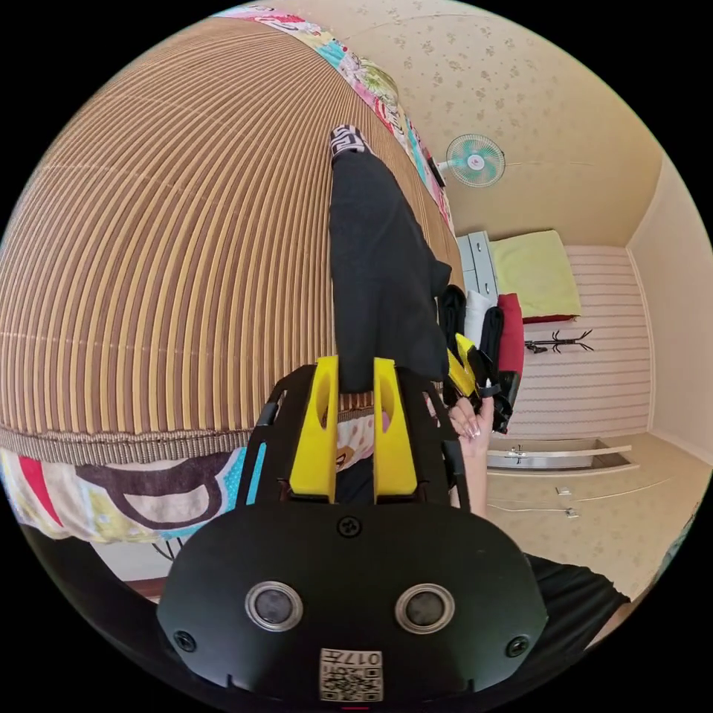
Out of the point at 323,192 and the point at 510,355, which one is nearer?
the point at 323,192

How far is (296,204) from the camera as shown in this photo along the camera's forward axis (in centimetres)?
17.7

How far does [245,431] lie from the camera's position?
126 millimetres

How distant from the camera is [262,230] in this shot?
0.146m

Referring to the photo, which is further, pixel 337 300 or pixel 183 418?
pixel 337 300

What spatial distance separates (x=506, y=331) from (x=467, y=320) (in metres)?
0.130

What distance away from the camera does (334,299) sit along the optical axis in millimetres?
211

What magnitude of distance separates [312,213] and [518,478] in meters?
2.097

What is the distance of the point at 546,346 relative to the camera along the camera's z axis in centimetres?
176.1

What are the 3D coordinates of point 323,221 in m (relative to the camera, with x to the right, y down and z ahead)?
(-0.038, -0.151, 0.207)

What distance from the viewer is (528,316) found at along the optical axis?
5.689ft

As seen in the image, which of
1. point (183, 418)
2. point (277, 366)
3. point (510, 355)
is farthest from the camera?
point (510, 355)

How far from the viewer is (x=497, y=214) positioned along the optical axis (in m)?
1.572

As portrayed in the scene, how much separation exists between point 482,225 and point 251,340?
2.610 m

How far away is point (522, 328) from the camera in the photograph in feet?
1.748

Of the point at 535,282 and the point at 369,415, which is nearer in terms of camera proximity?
the point at 369,415

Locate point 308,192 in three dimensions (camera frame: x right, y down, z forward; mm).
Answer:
(-54, -183, 191)

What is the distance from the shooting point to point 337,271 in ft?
0.694

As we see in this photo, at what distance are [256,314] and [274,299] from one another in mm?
21

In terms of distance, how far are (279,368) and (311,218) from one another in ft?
0.525

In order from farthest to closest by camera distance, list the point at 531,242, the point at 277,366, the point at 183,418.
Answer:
the point at 531,242 > the point at 277,366 > the point at 183,418

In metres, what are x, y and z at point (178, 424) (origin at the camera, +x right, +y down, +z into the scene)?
(-0.103, 0.038, 0.091)

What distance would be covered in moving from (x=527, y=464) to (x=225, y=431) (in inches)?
90.95
